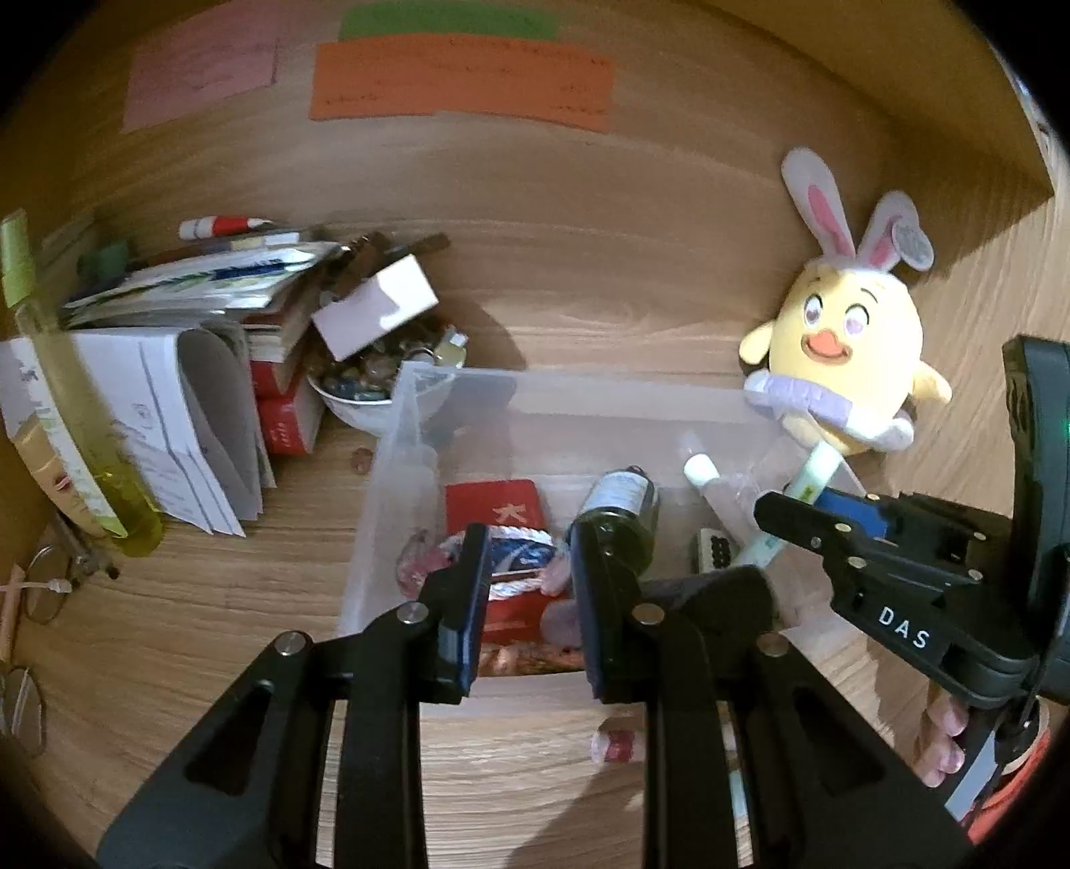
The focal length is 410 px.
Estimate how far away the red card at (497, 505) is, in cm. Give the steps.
Real span ≈ 5.4 cm
Endpoints: (445, 508), (539, 504)
Span in pixels = sqrt((539 - 445)^2 + (508 - 504)^2) = 94 px
Depth = focal length * real span / span in pixels = 410 * 5.4 / 94 = 23.6 cm
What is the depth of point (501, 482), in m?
0.25
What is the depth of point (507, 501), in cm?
23.4
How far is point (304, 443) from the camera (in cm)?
23.0
